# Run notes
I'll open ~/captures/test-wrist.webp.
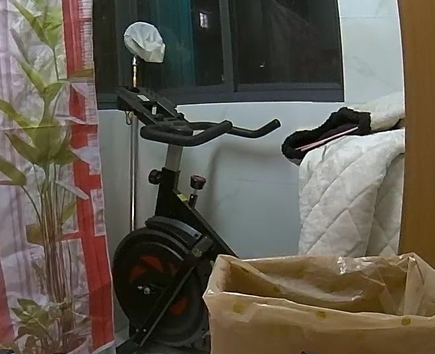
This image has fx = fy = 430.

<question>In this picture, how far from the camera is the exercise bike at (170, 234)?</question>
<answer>about 1.44 meters</answer>
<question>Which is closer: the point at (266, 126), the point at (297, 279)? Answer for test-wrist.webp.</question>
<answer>the point at (297, 279)</answer>
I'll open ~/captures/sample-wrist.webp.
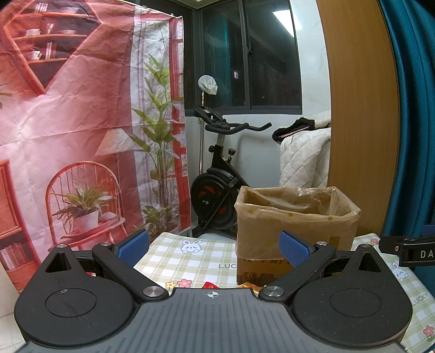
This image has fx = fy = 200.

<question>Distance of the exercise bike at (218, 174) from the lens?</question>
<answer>about 1.47 meters</answer>
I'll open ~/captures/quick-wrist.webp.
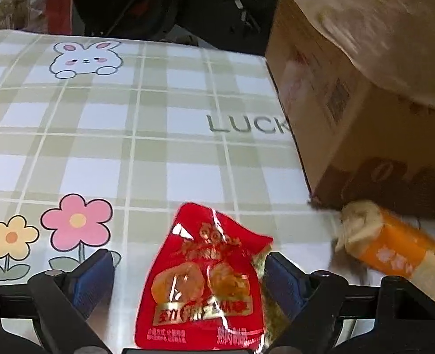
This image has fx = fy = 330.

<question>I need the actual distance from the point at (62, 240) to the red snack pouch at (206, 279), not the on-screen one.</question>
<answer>about 0.08 meters</answer>
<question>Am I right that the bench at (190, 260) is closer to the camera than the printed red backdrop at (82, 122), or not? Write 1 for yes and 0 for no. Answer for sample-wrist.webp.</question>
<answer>1</answer>
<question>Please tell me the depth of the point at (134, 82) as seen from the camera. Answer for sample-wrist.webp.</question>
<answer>about 0.89 meters</answer>
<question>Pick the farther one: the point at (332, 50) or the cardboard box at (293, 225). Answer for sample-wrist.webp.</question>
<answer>the point at (332, 50)</answer>
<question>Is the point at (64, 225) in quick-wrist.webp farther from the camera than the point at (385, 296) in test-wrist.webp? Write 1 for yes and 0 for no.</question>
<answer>0</answer>
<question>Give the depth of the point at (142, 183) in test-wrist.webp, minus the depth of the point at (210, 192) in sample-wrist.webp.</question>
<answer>0.26 meters</answer>
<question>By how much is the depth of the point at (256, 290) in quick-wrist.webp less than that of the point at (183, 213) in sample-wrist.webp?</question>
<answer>1.17 meters</answer>
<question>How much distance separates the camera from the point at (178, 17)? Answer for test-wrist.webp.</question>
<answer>about 1.85 meters</answer>
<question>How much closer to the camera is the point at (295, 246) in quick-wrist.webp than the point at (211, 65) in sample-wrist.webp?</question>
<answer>1.57 meters</answer>
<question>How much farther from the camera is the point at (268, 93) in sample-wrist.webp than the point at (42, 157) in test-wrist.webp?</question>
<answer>0.45 meters</answer>
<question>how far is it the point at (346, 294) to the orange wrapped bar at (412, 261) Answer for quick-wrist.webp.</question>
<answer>about 0.10 meters</answer>
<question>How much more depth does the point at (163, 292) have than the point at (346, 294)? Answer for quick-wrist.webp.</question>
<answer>about 0.06 meters</answer>
